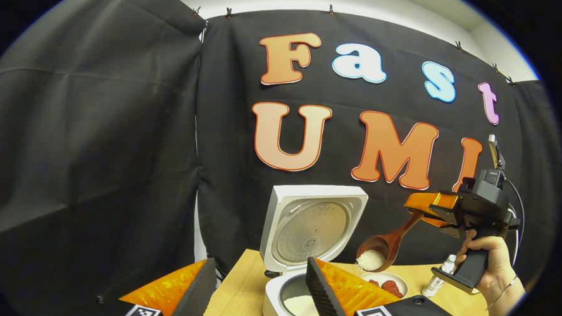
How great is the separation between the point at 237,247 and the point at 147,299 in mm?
955

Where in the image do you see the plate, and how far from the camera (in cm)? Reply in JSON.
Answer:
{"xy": [402, 285], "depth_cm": 49.4}

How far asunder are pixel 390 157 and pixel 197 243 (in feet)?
3.37

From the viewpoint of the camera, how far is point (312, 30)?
2.393ft

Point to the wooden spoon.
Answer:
(383,247)

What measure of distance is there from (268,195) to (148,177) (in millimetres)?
482

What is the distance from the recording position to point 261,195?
833 mm

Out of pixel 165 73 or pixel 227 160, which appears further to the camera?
pixel 227 160

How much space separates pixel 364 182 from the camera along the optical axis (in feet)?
2.34

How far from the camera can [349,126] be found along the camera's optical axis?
28.45 inches

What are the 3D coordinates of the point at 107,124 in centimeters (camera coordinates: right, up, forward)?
(-49.5, 13.2, 42.0)

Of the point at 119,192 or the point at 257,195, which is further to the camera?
the point at 257,195

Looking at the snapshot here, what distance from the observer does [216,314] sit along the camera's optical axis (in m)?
0.36

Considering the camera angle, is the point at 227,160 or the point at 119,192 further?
the point at 227,160

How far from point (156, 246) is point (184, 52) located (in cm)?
96.2

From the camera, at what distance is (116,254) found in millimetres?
422

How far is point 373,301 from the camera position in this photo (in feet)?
0.23

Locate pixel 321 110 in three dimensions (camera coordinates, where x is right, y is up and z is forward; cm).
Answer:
(15.5, 20.6, 74.6)

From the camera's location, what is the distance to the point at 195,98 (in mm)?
861
